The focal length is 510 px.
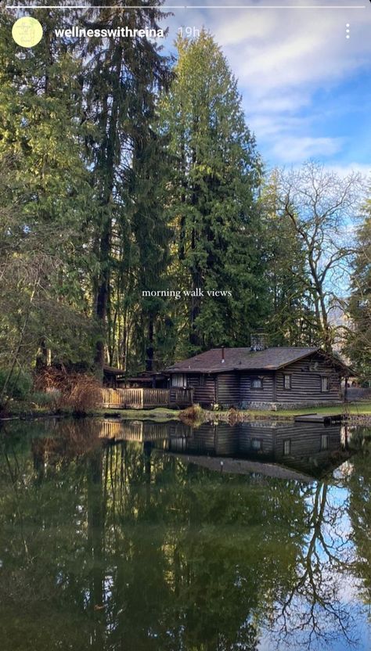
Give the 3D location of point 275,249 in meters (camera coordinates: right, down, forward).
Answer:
(6.32, -5.28, 35.34)

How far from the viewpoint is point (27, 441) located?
15789 mm

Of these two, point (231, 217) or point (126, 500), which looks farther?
point (231, 217)

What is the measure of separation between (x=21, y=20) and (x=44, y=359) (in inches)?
739

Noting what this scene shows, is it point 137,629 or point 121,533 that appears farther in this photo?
point 121,533

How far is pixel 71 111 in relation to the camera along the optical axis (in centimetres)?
2591

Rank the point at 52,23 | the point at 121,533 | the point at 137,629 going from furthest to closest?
the point at 52,23, the point at 121,533, the point at 137,629

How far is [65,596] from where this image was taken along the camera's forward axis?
5035mm

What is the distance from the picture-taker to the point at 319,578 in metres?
5.70

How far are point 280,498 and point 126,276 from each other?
2344cm

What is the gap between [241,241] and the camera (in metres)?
34.3

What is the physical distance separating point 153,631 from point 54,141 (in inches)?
920

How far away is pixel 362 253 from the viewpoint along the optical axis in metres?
30.3

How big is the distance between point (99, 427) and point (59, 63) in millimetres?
17597

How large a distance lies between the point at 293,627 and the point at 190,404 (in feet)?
78.3

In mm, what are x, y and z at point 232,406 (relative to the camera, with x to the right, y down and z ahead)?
(2639, 4514, 28188)

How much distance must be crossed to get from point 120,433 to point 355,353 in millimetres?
19297

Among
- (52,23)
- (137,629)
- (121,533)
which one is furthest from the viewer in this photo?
(52,23)

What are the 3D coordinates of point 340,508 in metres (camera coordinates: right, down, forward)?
(2.64, 3.11, 8.59)

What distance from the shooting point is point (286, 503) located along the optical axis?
889 cm

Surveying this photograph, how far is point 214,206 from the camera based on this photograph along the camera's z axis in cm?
3378

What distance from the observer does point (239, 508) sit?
27.5 ft

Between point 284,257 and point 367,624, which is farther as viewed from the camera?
point 284,257
